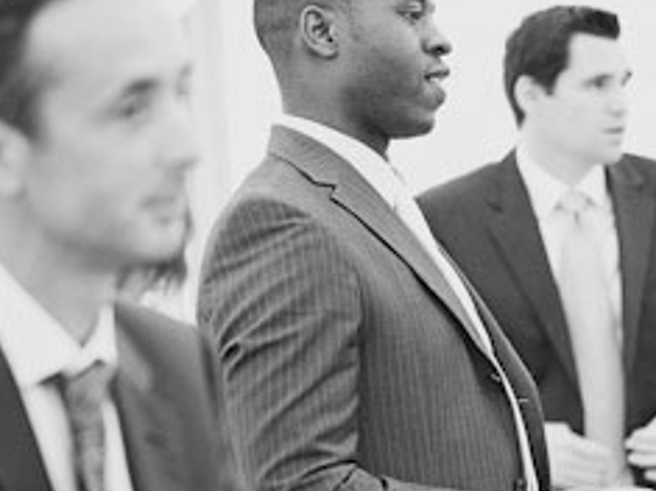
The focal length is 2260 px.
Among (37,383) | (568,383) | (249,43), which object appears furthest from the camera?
(249,43)

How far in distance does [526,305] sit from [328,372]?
216 cm

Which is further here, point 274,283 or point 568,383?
point 568,383

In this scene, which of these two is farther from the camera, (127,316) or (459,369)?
(459,369)

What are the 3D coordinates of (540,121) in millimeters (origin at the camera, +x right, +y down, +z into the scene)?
(511, -299, 5441)

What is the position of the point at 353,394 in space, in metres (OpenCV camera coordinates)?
(0.03, 0.20, 2.99)

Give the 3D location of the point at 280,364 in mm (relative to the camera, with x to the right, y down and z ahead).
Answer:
(-62, 156, 2970)

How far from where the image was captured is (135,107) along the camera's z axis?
5.69 ft

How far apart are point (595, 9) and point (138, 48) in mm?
4083

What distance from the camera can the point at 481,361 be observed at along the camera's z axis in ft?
10.2

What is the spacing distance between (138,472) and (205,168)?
4479 mm

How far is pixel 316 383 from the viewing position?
2958mm

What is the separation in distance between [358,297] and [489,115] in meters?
3.48

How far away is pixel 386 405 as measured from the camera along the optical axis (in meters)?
3.05

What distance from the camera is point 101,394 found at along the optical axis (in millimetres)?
1762

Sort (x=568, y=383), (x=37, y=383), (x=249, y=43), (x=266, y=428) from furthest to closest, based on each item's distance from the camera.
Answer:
(x=249, y=43)
(x=568, y=383)
(x=266, y=428)
(x=37, y=383)

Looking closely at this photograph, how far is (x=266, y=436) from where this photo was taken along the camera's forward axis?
298cm

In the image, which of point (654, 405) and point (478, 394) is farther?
point (654, 405)

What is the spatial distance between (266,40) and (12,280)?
1.63 m

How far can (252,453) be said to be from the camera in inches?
119

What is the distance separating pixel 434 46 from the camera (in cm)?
330

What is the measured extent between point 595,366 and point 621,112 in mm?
700

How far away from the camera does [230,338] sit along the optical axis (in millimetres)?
3041
